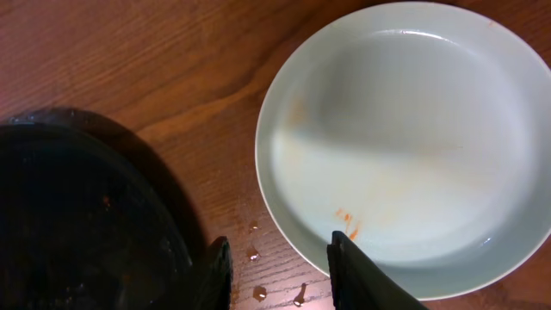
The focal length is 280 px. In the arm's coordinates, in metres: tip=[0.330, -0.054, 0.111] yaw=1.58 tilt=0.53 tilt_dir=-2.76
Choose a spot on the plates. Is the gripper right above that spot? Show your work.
Plates: pixel (405, 129)
Spot straight below the gripper: (306, 211)
Gap right in the picture ≈ 0.070 m
Gap up in the picture ≈ 0.059 m
Picture right, in the arm's axes = (cos(yaw), sin(yaw)) = (cos(1.58), sin(1.58)) = (-0.009, 1.000)
Picture up, in the arm's axes = (-sin(yaw), cos(yaw)) = (-1.000, -0.009)
Move = gap right * picture right + gap up * picture up = 0.070 * (-0.009, 1.000) + 0.059 * (-1.000, -0.009) = (-0.060, 0.069) m
Goal = tip + move = (0.330, -0.054) + (-0.060, 0.069) = (0.270, 0.015) m
Distance to move = sqrt((-0.060)^2 + 0.069^2) = 0.091 m
Lined up (within 0.02 m)? 0.091 >= 0.02, so no
